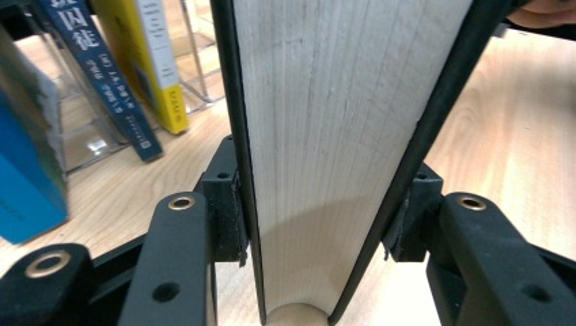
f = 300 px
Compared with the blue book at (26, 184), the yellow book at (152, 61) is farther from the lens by 37 mm.
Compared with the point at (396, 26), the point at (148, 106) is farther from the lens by 197 mm.
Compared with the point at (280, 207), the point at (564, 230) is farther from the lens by 101 mm.
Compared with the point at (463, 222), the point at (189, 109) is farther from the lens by 193 mm.
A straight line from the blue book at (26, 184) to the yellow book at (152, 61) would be 96 mm long.
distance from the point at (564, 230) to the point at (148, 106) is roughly 303 mm
